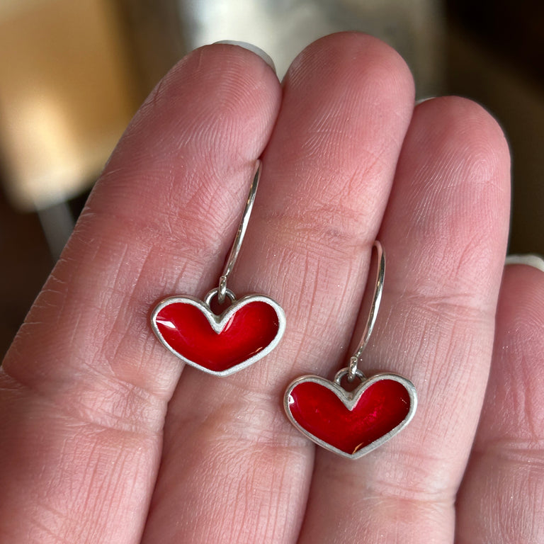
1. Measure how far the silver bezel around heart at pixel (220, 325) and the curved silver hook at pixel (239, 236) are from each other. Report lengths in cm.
1.1
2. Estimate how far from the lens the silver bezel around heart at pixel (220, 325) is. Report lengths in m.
0.123
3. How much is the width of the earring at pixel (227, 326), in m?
0.014
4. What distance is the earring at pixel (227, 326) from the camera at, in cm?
12.4
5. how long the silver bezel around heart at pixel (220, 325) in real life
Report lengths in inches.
0.6
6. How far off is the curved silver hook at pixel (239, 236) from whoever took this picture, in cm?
12.2
